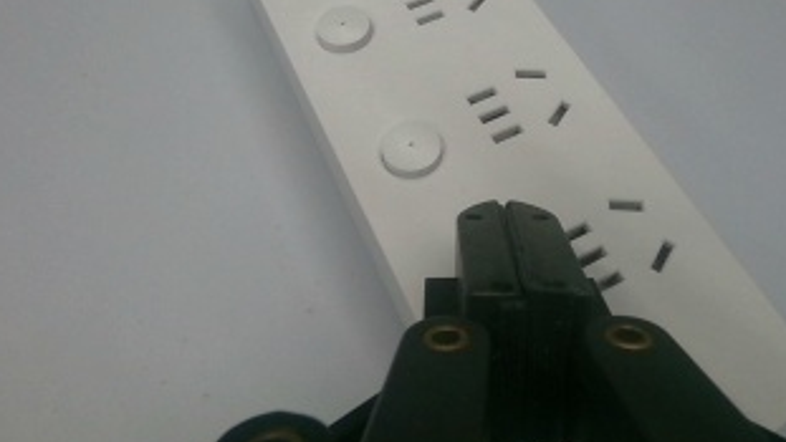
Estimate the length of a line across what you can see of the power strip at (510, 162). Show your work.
Real span: about 6.9 cm
Edges: (379, 265), (602, 91)
Span in the image = sqrt((602 - 379)^2 + (265 - 91)^2) = 283 px
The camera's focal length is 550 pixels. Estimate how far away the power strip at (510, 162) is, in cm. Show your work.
Distance = focal length * real span / span in the image = 550 * 6.9 / 283 = 13.4 cm
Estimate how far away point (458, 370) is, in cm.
6.3
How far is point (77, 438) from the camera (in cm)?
13.0
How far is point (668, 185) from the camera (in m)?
0.123
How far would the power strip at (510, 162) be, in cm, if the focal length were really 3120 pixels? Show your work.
Distance = focal length * real span / span in the image = 3120 * 6.9 / 283 = 76.1 cm
